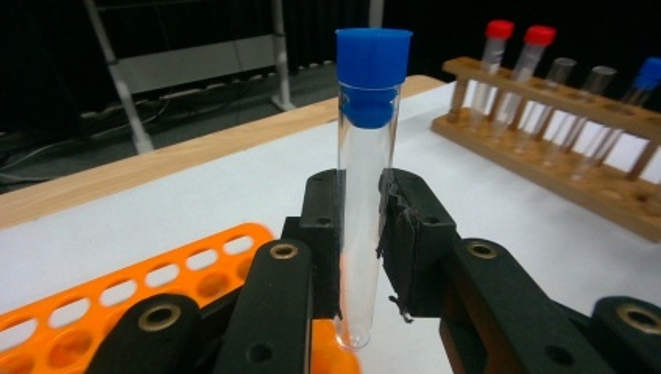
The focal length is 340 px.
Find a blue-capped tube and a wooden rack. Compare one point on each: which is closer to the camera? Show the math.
Blue-capped tube: pixel (373, 49), depth ~ 5.3 cm
Wooden rack: pixel (611, 190), depth ~ 30.8 cm
Comparison: 5.3 < 30.8
Closer to the camera: blue-capped tube
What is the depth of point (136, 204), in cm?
30.9
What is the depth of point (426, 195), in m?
0.086
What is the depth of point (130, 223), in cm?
29.0
